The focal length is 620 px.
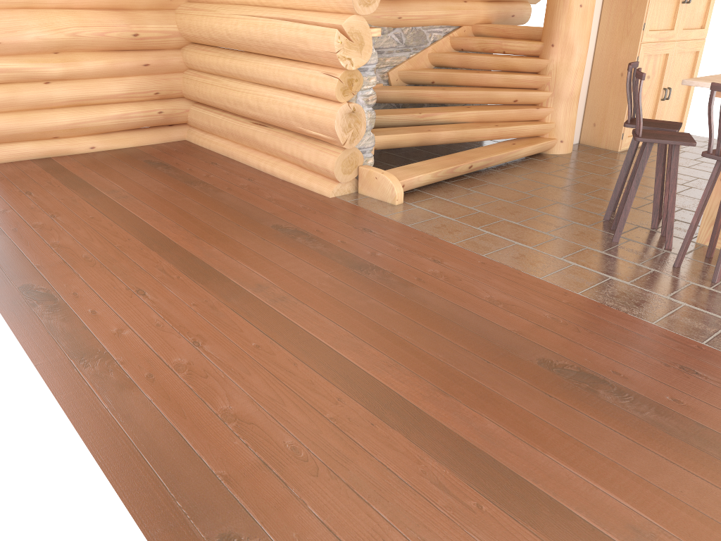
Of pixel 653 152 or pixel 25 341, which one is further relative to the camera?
pixel 653 152

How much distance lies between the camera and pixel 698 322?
12.6ft

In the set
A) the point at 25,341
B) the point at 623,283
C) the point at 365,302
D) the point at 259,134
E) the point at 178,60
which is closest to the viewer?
the point at 25,341

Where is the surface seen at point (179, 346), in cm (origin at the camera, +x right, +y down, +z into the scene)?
(-100, 42, 345)

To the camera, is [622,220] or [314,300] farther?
[622,220]

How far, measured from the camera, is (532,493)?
2498 millimetres

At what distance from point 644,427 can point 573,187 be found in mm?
4050

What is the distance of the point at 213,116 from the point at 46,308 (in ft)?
14.0

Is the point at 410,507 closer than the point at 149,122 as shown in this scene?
Yes

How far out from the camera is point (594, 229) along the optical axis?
17.5 ft

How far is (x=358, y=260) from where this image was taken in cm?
461

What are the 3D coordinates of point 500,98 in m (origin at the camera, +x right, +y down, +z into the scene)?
(1.69, -2.07, 7.55)

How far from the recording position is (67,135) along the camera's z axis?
7186 millimetres

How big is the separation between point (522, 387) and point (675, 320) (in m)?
1.36

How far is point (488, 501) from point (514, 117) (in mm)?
5935

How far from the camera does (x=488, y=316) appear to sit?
3.86m

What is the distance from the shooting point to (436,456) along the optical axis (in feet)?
8.81

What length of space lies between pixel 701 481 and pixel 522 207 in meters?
3.58

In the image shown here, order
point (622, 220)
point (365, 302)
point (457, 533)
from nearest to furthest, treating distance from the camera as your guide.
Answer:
1. point (457, 533)
2. point (365, 302)
3. point (622, 220)

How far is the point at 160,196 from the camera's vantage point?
5879 millimetres

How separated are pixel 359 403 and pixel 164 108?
5.94 m

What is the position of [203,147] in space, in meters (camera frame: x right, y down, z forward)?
(-1.94, -1.52, 7.71)

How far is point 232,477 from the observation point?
254 cm
